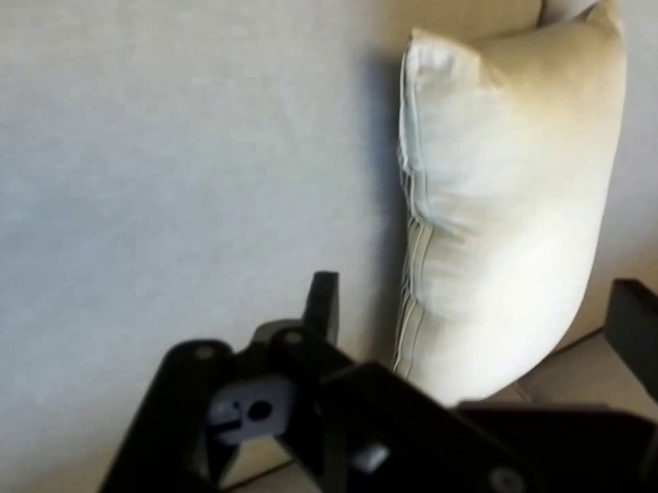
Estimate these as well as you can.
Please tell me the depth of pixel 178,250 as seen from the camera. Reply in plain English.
Pixel 178,250 is at a depth of 44.4 cm.

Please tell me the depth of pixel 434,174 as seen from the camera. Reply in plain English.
Pixel 434,174 is at a depth of 41.7 cm.

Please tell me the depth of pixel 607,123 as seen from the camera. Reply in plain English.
Pixel 607,123 is at a depth of 43.9 cm.

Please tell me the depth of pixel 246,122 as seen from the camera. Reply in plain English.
Pixel 246,122 is at a depth of 42.9 cm.

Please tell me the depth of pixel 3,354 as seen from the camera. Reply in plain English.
Pixel 3,354 is at a depth of 41.6 cm.

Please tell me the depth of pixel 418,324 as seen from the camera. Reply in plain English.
Pixel 418,324 is at a depth of 49.8 cm.

